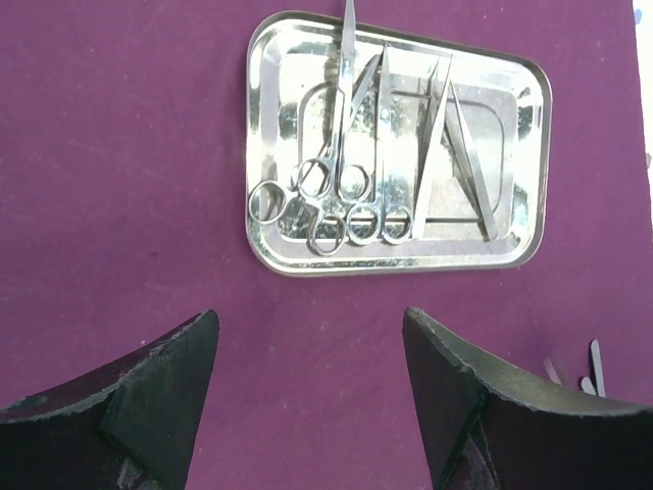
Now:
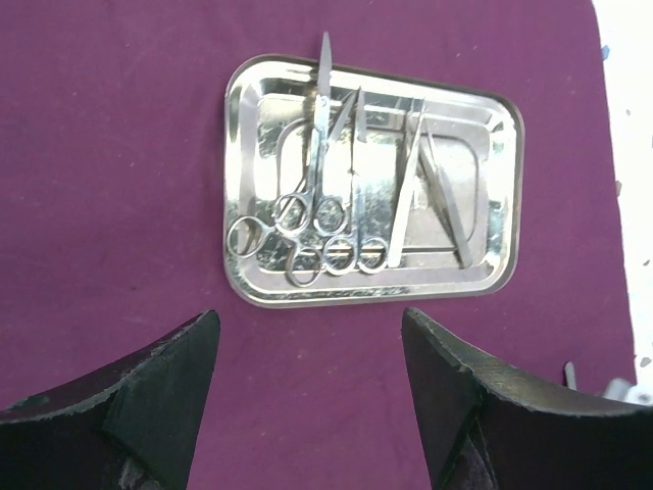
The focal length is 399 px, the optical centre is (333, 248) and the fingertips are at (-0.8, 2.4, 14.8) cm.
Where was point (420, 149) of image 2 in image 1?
[445, 116]
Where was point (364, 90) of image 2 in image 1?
[388, 52]
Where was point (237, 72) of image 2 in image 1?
[258, 30]
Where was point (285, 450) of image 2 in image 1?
[307, 423]
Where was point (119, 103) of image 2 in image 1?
[138, 61]
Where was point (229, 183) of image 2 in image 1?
[250, 146]
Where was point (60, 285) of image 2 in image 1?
[79, 249]
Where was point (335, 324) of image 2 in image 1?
[358, 294]
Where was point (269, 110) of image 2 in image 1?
[291, 71]
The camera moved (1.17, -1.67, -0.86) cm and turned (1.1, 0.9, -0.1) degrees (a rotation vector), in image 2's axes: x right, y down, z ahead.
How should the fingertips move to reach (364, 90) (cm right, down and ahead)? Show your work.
In image 1: (388, 52)
Lens distortion: small
With the camera's turn undone = (388, 52) rotated by (-1.1, -0.9, 0.1) degrees = (381, 62)
Parallax in y = 62 - 90 = -28 px
Pixels from centre = 62 - 248 = -186 px
Depth = (focal length * move down - pixels from centre * move ahead) / parallax = (399 * (-1.67) - (-186) * (-0.86)) / (-28) = (-666.33 - 159.96) / (-28) = -826.29 / (-28) = 29.5 cm
Right of the camera = (x - centre x) * depth / focal length = (364 - 333) * 29.5 / 399 = 2.3 cm
Down from the camera = (y - centre y) * depth / focal length = (90 - 248) * 29.5 / 399 = -11.7 cm
Offset = (right, down, depth) - fingertips = (2.3, -11.7, 29.5) - (-0.8, 2.4, 14.8) = (3.1, -14.1, 14.7) cm
Would the fingertips close on that exact spot? no
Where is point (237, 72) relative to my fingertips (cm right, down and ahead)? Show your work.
In image 1: (258, 30)
Lens distortion: small
With the camera's turn undone = (258, 30) rotated by (-1.1, -0.9, 0.1) degrees = (253, 39)
Parallax in y = 39 - 72 = -33 px
Pixels from centre = 39 - 248 = -209 px
Depth = (focal length * move down - pixels from centre * move ahead) / parallax = (399 * (-1.67) - (-209) * (-0.86)) / (-33) = (-666.33 - 179.74) / (-33) = -846.07 / (-33) = 25.6 cm
Right of the camera = (x - centre x) * depth / focal length = (237 - 333) * 25.6 / 399 = -6.2 cm
Down from the camera = (y - centre y) * depth / focal length = (72 - 248) * 25.6 / 399 = -11.3 cm
Offset = (right, down, depth) - fingertips = (-6.2, -11.3, 25.6) - (-0.8, 2.4, 14.8) = (-5.4, -13.7, 10.8) cm
Would the fingertips close on that exact spot? no
